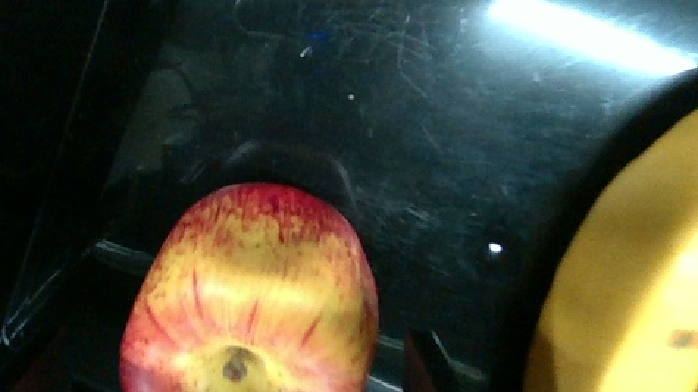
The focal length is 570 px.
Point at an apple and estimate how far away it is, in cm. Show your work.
Position in the image: (253, 331)
Opposite edges: (139, 293), (367, 369)
Apparent size = √((367 - 139)² + (369 - 293)²) = 240 px
Real size ≈ 5.9 cm
Depth = focal length · real size / apparent size = 570 · 5.9 / 240 = 14.0 cm
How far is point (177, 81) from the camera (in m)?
0.187
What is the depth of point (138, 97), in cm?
18.9
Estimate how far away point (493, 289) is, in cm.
19.2
